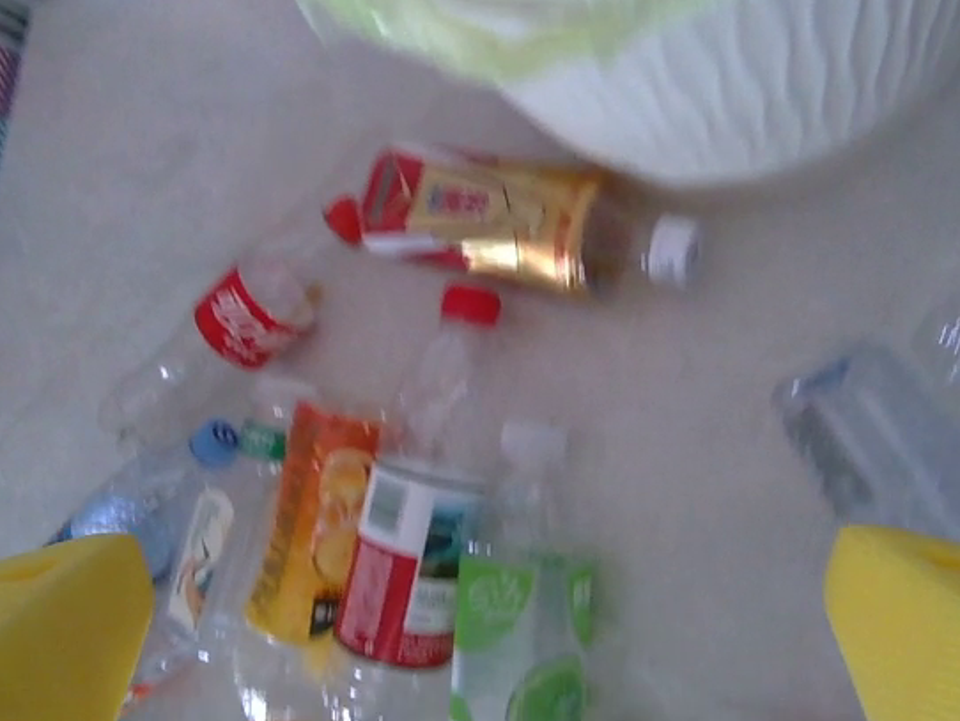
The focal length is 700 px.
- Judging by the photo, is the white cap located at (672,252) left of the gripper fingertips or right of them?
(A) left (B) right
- B
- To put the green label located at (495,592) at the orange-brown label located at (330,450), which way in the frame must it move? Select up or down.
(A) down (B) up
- B
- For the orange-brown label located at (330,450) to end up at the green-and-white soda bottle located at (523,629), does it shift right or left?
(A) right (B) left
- A
